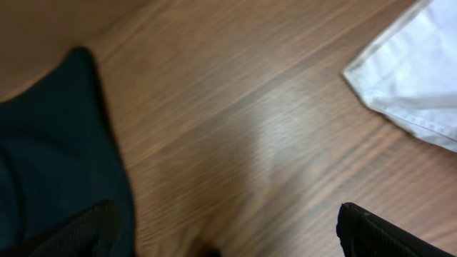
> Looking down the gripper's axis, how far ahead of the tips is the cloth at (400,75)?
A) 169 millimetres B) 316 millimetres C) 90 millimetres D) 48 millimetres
A
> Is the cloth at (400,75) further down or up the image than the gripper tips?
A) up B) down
A
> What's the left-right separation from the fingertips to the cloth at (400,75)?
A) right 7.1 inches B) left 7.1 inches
A
